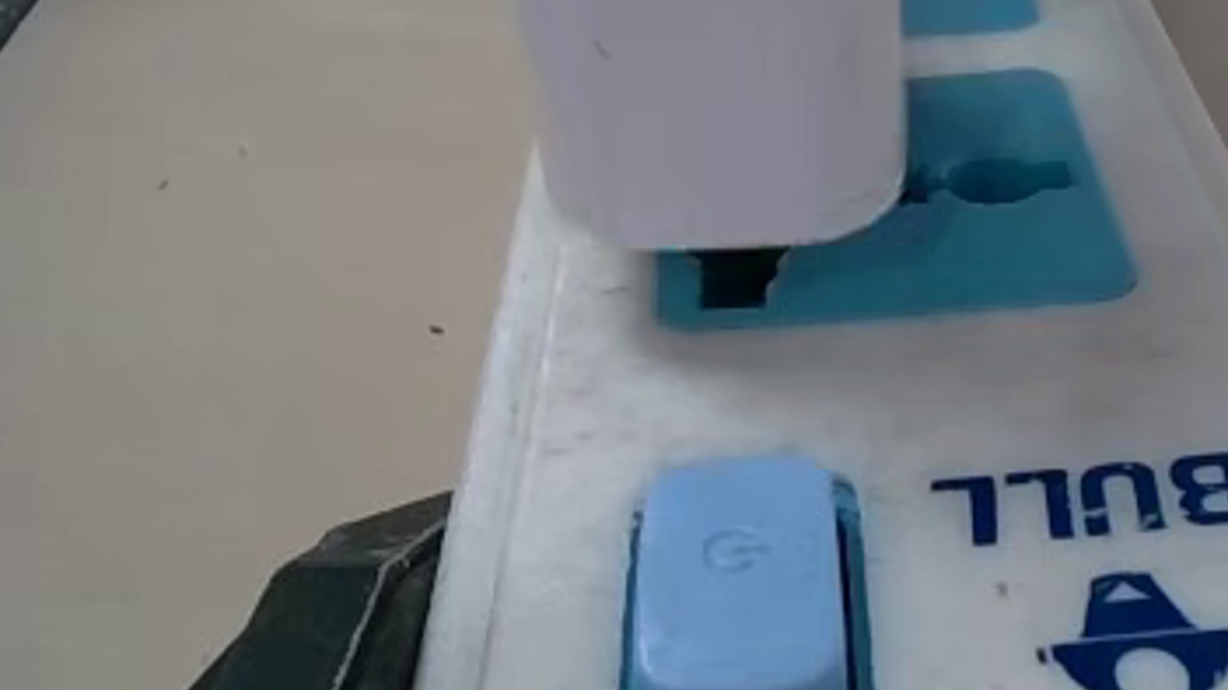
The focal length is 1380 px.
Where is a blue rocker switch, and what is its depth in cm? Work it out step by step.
Position in the image: (739, 660)
Opposite edges: (631, 604), (844, 604)
Size in the image = 844 - 631 = 213 px
Actual size ≈ 1.1 cm
Depth = focal length × actual size / size in the image = 1380 × 1.1 / 213 = 7.1 cm
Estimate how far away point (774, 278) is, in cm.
9.1
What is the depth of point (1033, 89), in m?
0.111
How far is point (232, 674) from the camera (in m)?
0.068
